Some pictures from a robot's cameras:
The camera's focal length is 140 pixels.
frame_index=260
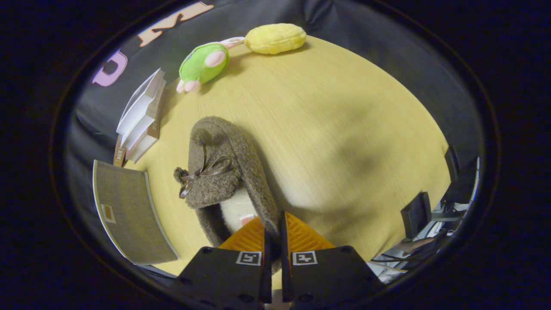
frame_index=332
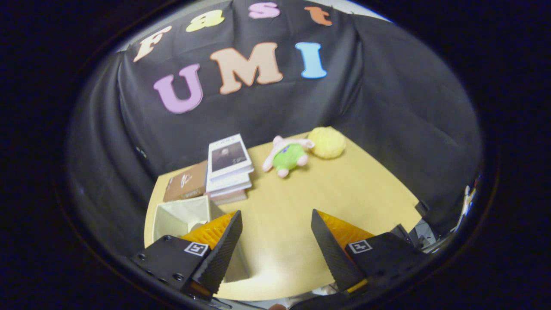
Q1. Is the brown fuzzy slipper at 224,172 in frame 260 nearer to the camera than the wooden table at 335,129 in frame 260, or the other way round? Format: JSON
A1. {"value": "brown fuzzy slipper"}

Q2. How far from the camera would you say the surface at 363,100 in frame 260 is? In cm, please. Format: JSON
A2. {"value_cm": 19.2}

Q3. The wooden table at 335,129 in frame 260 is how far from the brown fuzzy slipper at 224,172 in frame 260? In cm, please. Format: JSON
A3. {"value_cm": 16.1}

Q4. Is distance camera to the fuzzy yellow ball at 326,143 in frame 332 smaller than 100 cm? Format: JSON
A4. {"value": true}

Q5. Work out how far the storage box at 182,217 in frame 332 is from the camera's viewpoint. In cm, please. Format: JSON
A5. {"value_cm": 35.5}

